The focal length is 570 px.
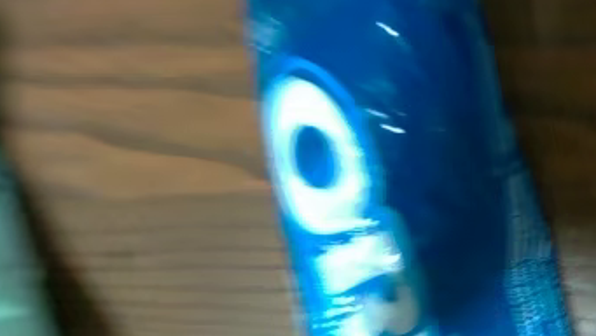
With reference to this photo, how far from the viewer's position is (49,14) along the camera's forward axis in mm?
178

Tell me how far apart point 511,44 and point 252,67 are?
64 mm

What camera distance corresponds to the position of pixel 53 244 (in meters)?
0.19

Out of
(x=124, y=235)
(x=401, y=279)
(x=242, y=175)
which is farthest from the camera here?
(x=124, y=235)

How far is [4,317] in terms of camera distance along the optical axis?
16.9 cm

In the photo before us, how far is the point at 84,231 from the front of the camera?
0.592ft

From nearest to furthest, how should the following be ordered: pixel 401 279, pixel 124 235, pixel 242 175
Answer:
1. pixel 401 279
2. pixel 242 175
3. pixel 124 235

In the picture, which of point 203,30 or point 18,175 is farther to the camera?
point 18,175

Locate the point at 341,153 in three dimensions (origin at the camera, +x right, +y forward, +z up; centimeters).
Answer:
(0.9, 10.7, 0.3)

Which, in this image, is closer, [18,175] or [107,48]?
[107,48]

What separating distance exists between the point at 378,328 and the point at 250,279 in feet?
0.18

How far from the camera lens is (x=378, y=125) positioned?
10.6 cm

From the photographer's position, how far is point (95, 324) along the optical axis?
182mm

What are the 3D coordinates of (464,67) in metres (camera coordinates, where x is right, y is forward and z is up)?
(0.032, 0.107, 0.019)

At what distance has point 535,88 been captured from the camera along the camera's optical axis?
11.6 centimetres

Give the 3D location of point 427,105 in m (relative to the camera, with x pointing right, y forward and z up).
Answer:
(0.024, 0.105, 0.012)

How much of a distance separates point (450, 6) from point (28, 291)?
146 mm

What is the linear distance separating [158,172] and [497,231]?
0.318ft

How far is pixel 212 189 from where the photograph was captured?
157 mm

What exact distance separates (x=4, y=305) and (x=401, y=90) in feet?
0.43

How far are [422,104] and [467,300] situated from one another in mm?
39

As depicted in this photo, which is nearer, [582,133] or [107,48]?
[582,133]

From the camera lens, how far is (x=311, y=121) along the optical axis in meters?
0.11
